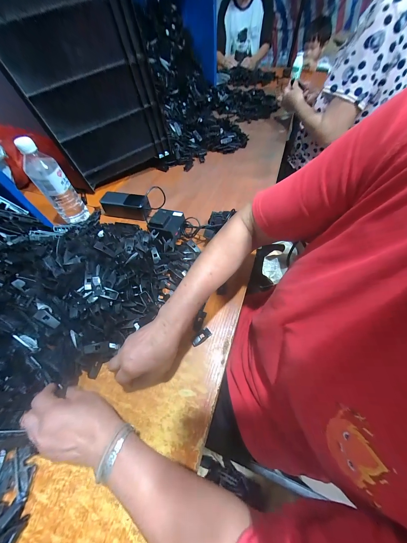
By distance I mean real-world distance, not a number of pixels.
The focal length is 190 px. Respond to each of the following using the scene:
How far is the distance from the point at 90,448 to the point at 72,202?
0.570m

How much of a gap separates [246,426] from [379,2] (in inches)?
43.79

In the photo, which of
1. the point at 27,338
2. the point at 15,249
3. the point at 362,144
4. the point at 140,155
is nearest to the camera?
the point at 362,144

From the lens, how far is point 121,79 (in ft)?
1.631

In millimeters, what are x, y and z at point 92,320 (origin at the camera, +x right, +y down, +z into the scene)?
(-214, 94, 369)

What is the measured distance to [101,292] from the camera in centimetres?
37.3

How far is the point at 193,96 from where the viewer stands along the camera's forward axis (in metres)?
0.921

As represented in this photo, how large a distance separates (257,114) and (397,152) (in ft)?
3.524

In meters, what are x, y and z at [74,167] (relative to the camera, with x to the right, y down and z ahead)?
(-0.387, -0.313, 0.578)

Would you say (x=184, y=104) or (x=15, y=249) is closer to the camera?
(x=15, y=249)

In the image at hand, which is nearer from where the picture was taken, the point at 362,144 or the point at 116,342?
the point at 362,144

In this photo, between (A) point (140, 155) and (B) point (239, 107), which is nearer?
(A) point (140, 155)

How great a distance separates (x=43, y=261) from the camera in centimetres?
35.7

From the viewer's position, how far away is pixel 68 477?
282mm

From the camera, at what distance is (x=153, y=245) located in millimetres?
459

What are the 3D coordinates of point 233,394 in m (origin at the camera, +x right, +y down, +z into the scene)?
(0.063, 0.259, 0.404)

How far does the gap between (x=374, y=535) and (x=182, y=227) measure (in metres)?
0.502

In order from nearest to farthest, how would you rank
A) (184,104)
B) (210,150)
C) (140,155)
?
1. (140,155)
2. (210,150)
3. (184,104)

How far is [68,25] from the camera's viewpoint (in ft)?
1.633

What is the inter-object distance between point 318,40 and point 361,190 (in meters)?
2.103

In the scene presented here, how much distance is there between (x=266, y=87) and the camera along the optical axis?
49.51 inches

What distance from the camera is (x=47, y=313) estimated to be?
0.336 m

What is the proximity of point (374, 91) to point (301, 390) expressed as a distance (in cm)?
85.9
